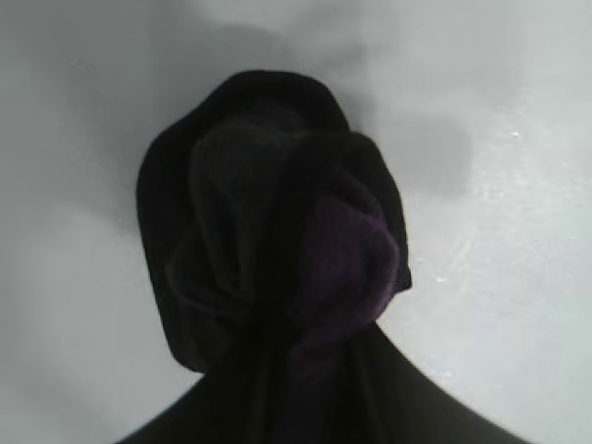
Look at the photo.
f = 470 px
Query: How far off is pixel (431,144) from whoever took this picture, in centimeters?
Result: 16.0
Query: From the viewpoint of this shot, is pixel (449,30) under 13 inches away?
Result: Yep
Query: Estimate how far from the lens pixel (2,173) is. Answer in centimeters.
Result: 17.2
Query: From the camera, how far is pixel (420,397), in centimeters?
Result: 7.5
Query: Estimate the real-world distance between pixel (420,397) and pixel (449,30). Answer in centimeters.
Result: 11.6
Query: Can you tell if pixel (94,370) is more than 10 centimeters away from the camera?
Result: Yep
